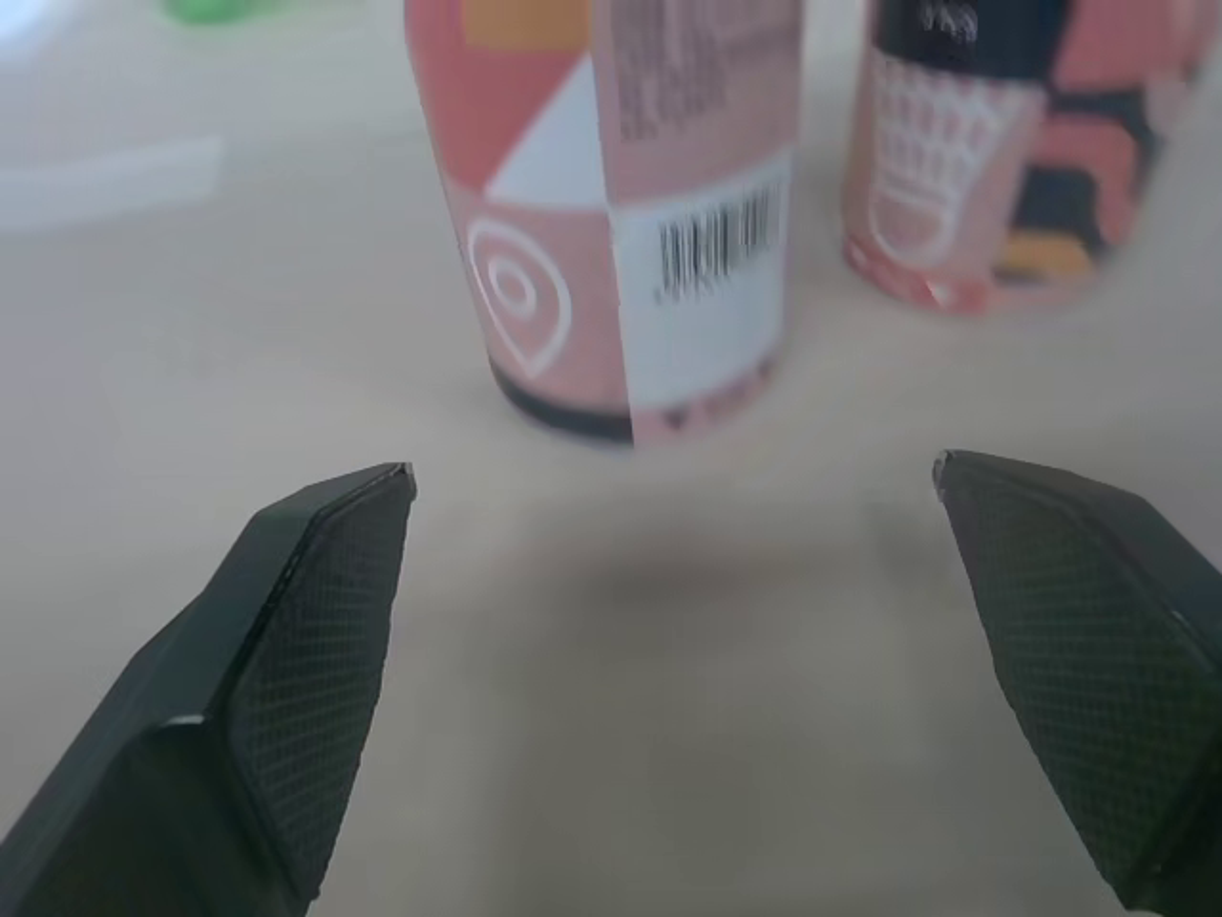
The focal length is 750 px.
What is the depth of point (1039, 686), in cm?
7.8
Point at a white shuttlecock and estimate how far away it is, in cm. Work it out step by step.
Position in the image: (940, 123)
Endpoints: (899, 261), (949, 75)
Span in the image = sqrt((949 - 899)^2 + (261 - 75)^2) = 193 px
Real span ≈ 3.9 cm
Distance = focal length * real span / span in the image = 750 * 3.9 / 193 = 15.2 cm
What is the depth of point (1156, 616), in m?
0.062
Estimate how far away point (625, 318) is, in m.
0.132
